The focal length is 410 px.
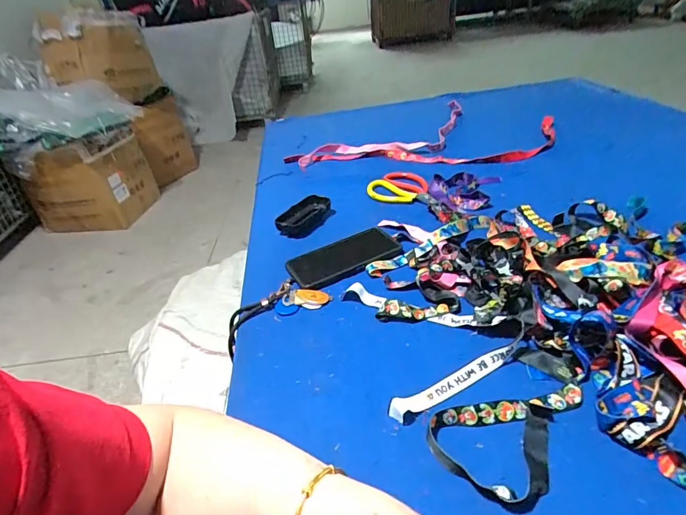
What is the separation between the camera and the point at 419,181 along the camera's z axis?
0.796 m

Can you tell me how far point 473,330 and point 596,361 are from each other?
12.1 centimetres

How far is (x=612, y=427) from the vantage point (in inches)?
13.81

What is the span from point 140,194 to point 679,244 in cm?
243.3

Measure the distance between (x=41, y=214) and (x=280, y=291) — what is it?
93.20 inches

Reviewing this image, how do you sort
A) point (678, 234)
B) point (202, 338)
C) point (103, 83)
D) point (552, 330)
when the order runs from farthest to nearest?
point (103, 83), point (202, 338), point (678, 234), point (552, 330)

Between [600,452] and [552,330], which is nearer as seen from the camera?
[600,452]

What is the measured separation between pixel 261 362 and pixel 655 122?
1.107 metres

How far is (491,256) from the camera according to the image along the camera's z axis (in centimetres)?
53.7

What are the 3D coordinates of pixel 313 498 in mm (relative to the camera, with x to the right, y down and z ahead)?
(-20, 159, 273)

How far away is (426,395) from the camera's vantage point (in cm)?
40.9

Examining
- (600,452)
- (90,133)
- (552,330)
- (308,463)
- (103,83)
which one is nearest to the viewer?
(308,463)

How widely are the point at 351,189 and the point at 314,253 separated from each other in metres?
0.227

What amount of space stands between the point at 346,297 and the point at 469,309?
15.4 centimetres

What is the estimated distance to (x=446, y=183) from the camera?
77.4 centimetres

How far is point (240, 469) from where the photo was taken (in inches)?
11.94

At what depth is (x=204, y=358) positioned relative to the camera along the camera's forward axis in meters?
1.068

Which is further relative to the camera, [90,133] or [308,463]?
[90,133]

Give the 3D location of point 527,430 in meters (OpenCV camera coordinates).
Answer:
(0.165, 0.154, 0.369)

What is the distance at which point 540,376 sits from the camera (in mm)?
414

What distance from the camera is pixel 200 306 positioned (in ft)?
4.041

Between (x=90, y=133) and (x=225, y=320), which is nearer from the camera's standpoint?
(x=225, y=320)

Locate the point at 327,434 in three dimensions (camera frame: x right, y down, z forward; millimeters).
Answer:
(-15, 167, 389)
